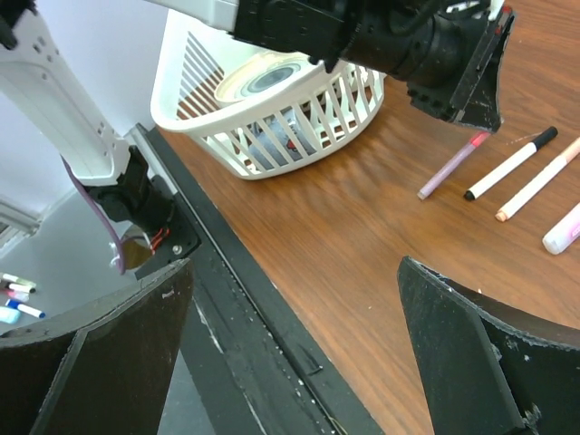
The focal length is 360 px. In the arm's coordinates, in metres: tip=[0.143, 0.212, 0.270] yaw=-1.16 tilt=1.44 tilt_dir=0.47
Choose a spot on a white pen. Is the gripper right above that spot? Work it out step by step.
White pen: pixel (530, 149)
Going straight down, the gripper lands at: (402, 366)
Gap right in the picture ~ 0.174 m
Gap up in the picture ~ 0.211 m
Picture right, in the arm's axes = (cos(yaw), sin(yaw)) = (cos(-1.16), sin(-1.16)) = (0.399, -0.917)
Picture up, in the arm's axes = (-sin(yaw), cos(yaw)) = (0.917, 0.399)
Move = gap right * picture right + gap up * picture up = 0.174 * (0.399, -0.917) + 0.211 * (0.917, 0.399) = (0.263, -0.075) m
Target = tip + move = (0.143, 0.212) + (0.263, -0.075) = (0.406, 0.137) m
Distance to move = sqrt(0.263**2 + (-0.075)**2) = 0.273 m
Lined up (within 0.02 m)? 0.273 >= 0.02, so no
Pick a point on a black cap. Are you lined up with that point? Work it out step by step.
Black cap: pixel (550, 133)
Going straight down, the gripper lands at: (402, 366)
Gap right in the picture ~ 0.198 m
Gap up in the picture ~ 0.227 m
Picture right, in the arm's axes = (cos(yaw), sin(yaw)) = (cos(-1.16), sin(-1.16)) = (0.399, -0.917)
Picture up, in the arm's axes = (-sin(yaw), cos(yaw)) = (0.917, 0.399)
Move = gap right * picture right + gap up * picture up = 0.198 * (0.399, -0.917) + 0.227 * (0.917, 0.399) = (0.287, -0.091) m
Target = tip + move = (0.143, 0.212) + (0.287, -0.091) = (0.430, 0.121) m
Distance to move = sqrt(0.287**2 + (-0.091)**2) = 0.301 m
Lined up (within 0.02 m)? 0.301 >= 0.02, so no
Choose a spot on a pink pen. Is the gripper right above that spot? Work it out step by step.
Pink pen: pixel (565, 233)
Going straight down, the gripper lands at: (402, 366)
Gap right in the picture ~ 0.169 m
Gap up in the picture ~ 0.102 m
Picture right, in the arm's axes = (cos(yaw), sin(yaw)) = (cos(-1.16), sin(-1.16)) = (0.399, -0.917)
Picture up, in the arm's axes = (-sin(yaw), cos(yaw)) = (0.917, 0.399)
Move = gap right * picture right + gap up * picture up = 0.169 * (0.399, -0.917) + 0.102 * (0.917, 0.399) = (0.161, -0.114) m
Target = tip + move = (0.143, 0.212) + (0.161, -0.114) = (0.304, 0.098) m
Distance to move = sqrt(0.161**2 + (-0.114)**2) = 0.197 m
Lined up (within 0.02 m)? 0.197 >= 0.02, so no
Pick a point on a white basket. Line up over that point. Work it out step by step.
White basket: pixel (317, 111)
Going straight down, the gripper lands at: (402, 366)
Gap right in the picture ~ -0.039 m
Gap up in the picture ~ 0.268 m
Picture right, in the arm's axes = (cos(yaw), sin(yaw)) = (cos(-1.16), sin(-1.16)) = (0.399, -0.917)
Picture up, in the arm's axes = (-sin(yaw), cos(yaw)) = (0.917, 0.399)
Move = gap right * picture right + gap up * picture up = -0.039 * (0.399, -0.917) + 0.268 * (0.917, 0.399) = (0.230, 0.143) m
Target = tip + move = (0.143, 0.212) + (0.230, 0.143) = (0.373, 0.355) m
Distance to move = sqrt(0.230**2 + 0.143**2) = 0.271 m
Lined up before moving (within 0.02 m)? 0.271 >= 0.02, so no
